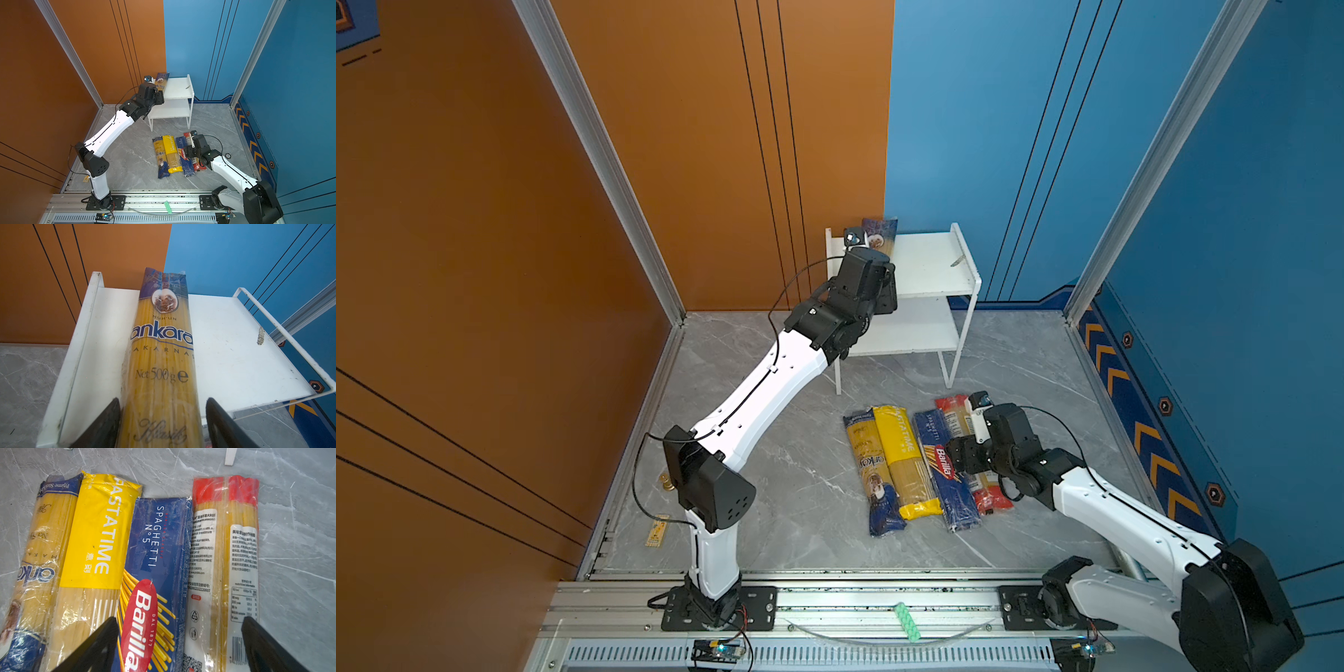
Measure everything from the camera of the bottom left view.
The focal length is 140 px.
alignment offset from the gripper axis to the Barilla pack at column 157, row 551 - left 2.5 centimeters, up 1.0 centimeters
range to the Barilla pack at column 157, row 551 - 15.5 centimeters
